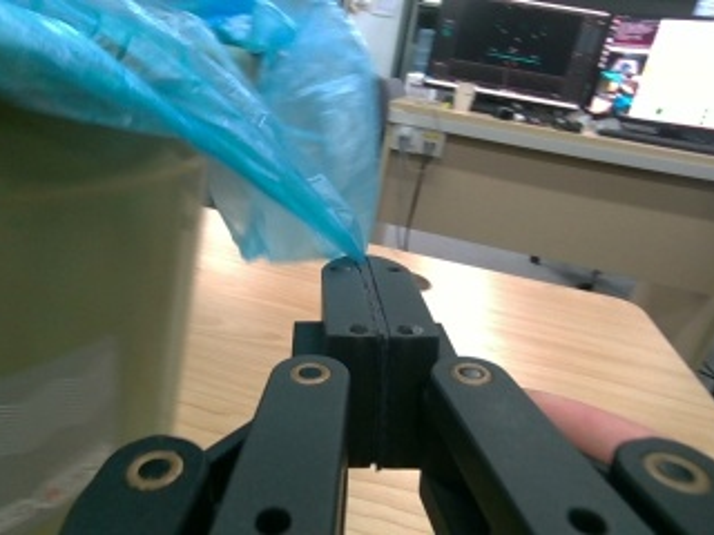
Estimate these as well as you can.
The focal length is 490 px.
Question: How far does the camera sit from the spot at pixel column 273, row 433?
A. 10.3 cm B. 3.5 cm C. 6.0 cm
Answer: C

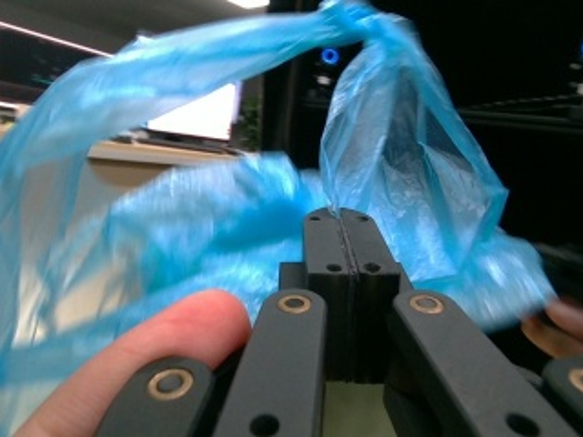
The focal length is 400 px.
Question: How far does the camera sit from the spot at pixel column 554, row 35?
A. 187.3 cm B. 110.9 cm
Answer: B

